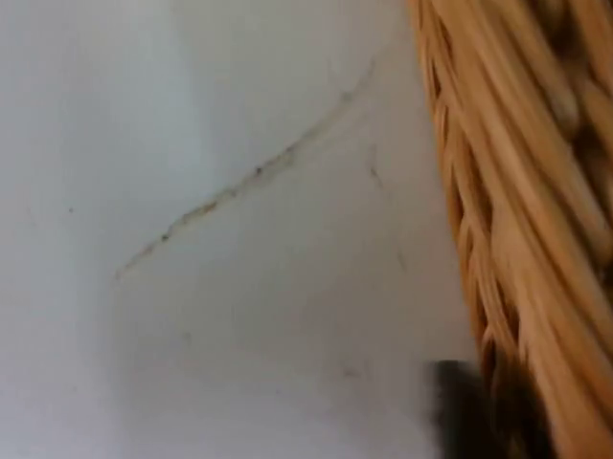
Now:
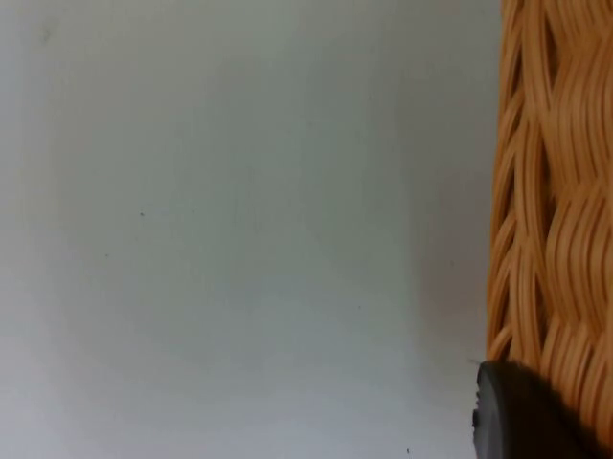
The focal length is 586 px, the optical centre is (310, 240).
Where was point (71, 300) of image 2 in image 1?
out of view
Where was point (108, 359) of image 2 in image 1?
out of view
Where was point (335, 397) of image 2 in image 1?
out of view
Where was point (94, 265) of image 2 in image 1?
out of view
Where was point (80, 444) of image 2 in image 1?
out of view
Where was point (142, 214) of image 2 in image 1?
out of view
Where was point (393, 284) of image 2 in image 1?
out of view
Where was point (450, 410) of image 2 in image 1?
out of view
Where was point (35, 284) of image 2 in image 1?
out of view
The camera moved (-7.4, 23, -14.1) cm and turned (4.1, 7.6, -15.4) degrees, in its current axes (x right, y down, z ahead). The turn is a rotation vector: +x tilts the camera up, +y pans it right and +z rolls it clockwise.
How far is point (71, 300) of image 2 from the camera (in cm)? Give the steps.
Same point in image 1: out of view, so can't triangulate
Estimated depth ≈ 21.4 cm
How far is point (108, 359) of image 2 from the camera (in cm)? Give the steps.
Same point in image 1: out of view, so can't triangulate
Estimated depth ≈ 21.9 cm
